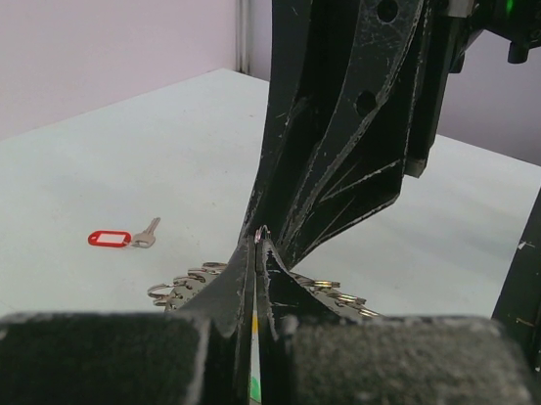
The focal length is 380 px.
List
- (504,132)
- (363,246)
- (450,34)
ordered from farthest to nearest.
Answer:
(504,132), (363,246), (450,34)

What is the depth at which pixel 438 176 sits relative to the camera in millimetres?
575

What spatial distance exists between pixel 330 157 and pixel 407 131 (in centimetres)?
4.0

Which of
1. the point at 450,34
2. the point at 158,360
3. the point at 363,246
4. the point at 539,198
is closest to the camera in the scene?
the point at 158,360

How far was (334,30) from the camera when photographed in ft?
0.539

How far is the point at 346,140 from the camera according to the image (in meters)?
0.156

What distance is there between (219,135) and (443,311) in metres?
0.432

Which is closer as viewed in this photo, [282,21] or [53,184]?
[282,21]

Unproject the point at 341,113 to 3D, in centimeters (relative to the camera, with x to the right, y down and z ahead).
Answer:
(2.9, -3.6, 15.6)

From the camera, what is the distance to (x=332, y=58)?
0.556 feet

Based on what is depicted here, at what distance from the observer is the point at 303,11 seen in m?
0.156

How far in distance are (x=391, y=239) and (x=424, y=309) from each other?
0.332 ft

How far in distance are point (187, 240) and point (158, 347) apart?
0.413 meters

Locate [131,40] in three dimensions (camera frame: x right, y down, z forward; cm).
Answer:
(-26.0, -30.2, 70.3)

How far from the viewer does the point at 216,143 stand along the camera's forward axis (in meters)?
0.624

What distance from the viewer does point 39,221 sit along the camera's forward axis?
0.449 meters

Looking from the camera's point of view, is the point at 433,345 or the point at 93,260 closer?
the point at 433,345

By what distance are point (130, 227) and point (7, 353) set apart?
0.440 m

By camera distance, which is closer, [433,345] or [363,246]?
[433,345]

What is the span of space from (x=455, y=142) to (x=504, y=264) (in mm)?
297

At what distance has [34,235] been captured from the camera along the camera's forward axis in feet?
1.406

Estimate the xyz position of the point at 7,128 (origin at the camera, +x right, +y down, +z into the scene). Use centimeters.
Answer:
(-41.9, -11.7, 59.1)

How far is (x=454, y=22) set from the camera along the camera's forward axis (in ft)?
0.503
